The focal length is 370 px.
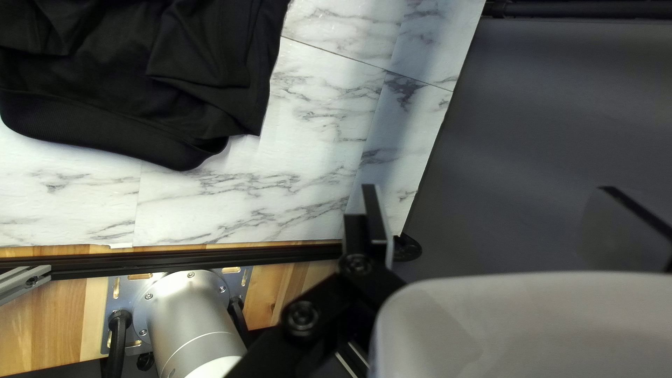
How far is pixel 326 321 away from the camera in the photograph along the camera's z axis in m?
0.092

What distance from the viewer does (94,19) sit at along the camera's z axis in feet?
1.061

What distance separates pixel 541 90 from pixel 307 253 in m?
0.425

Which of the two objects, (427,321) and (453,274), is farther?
(453,274)

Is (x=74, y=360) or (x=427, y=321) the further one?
(x=74, y=360)

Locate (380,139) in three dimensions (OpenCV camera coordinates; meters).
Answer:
(0.084, -0.081, 0.585)

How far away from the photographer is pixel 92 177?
388mm

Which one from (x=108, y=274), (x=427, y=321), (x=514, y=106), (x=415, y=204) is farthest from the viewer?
(x=415, y=204)

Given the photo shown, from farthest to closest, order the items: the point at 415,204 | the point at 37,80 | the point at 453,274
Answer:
the point at 415,204 → the point at 453,274 → the point at 37,80

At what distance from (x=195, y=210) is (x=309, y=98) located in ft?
0.677

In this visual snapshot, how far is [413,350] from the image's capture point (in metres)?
0.064

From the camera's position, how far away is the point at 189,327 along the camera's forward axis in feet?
1.326

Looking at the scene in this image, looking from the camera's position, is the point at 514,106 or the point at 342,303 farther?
the point at 514,106

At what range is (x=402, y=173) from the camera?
644mm

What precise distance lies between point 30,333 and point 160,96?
0.312 meters

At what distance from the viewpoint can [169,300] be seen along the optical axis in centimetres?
44.7

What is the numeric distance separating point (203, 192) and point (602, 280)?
1.441 feet

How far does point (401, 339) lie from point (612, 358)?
34mm

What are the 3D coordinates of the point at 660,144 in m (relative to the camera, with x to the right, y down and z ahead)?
(0.386, -0.053, 0.428)

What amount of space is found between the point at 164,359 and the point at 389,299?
404mm

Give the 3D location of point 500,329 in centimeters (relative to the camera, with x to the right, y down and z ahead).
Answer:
(3.1, 2.5, 6.6)

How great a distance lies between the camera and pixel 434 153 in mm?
676

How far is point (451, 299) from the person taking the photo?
0.072 meters
